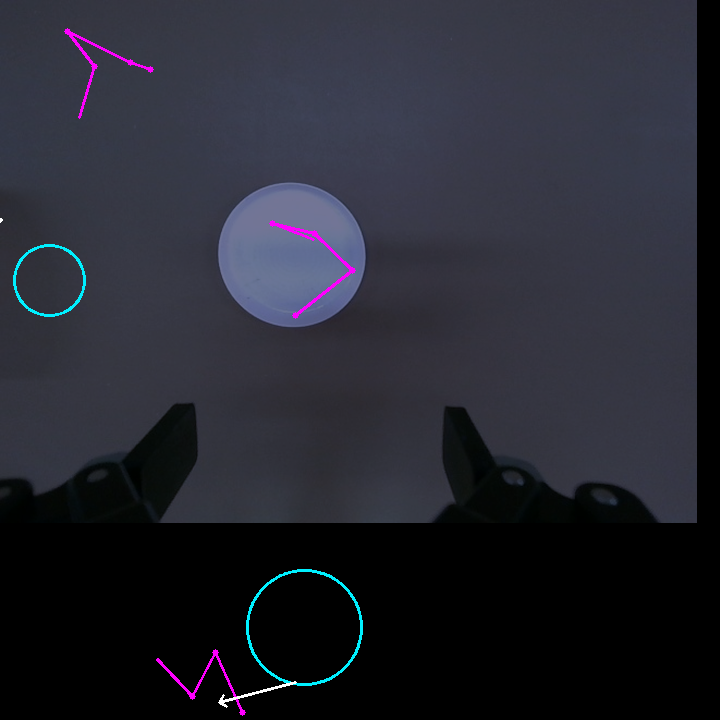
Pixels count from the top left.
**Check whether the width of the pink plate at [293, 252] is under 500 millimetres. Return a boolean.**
True

